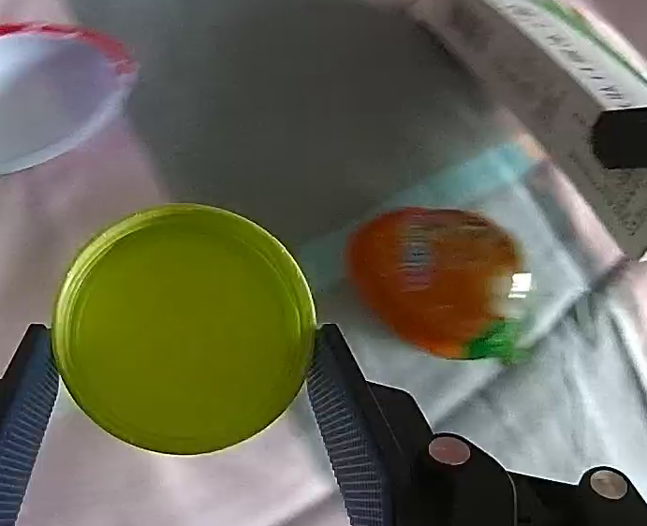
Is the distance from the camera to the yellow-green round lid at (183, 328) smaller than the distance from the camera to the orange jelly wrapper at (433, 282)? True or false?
true
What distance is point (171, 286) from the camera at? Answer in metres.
0.122 metres
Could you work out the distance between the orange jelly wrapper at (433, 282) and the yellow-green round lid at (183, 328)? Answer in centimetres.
8.4 centimetres
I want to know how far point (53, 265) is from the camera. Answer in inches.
5.7 inches
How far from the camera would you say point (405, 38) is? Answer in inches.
9.6 inches
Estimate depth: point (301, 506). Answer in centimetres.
14.7 centimetres
